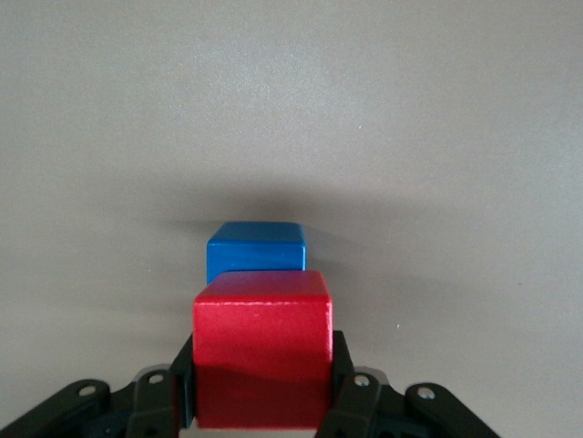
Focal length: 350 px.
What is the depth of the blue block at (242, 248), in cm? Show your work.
Physical span ≈ 4.9 cm
Endpoints: (207, 254), (304, 240)
Span in pixels = √((304 - 207)² + (254 - 240)²) = 98 px
Distance = focal length · physical span / span in pixels = 350 · 4.9 / 98 = 17.5 cm
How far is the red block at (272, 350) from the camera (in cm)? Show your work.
Physical span ≈ 5.0 cm
Endpoints: (194, 350), (332, 350)
Span in pixels = 332 - 194 = 138 px
Distance = focal length · physical span / span in pixels = 350 · 5.0 / 138 = 12.7 cm
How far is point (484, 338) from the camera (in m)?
0.24
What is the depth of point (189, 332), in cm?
23.2
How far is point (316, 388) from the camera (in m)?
0.13
